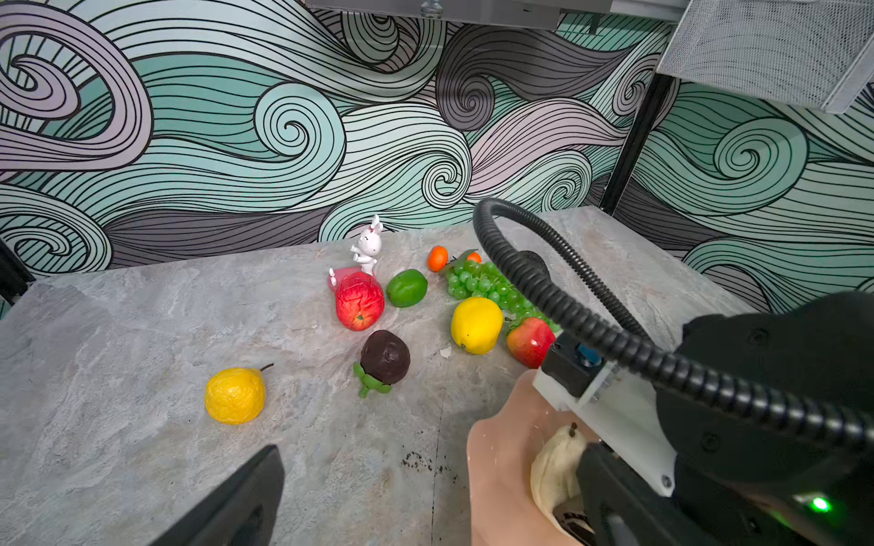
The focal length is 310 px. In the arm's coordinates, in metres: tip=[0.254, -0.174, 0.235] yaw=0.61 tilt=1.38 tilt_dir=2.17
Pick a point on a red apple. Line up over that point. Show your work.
Red apple: at (359, 290)
Spot straight below the gripper: below the picture
Gap right in the picture ≈ -0.078 m
Gap up in the picture ≈ 0.271 m
Picture right, in the arm's axes = (cos(yaw), sin(yaw)) = (cos(0.61), sin(0.61)) = (0.820, 0.573)
Picture up, in the arm's axes = (-sin(yaw), cos(yaw)) = (-0.573, 0.820)
Move = gap right × picture right + gap up × picture up = -0.078 × (0.820, 0.573) + 0.271 × (-0.573, 0.820) = (-0.219, 0.178) m
Goal = tip + move = (0.254, -0.174) + (-0.219, 0.178) = (0.035, 0.004) m
Length of the move = √((-0.219)² + 0.178²) = 0.282 m
Lined up already (within 0.02 m)? 0.282 ≥ 0.02, so no
